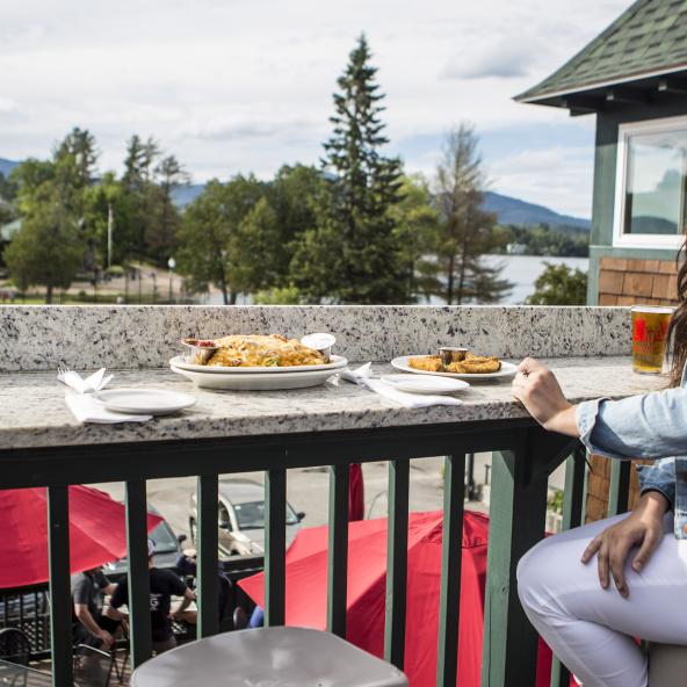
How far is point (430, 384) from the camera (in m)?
1.849
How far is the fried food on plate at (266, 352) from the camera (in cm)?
192.1
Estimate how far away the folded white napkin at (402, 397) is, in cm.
181.5
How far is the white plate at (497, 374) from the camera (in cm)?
206.8
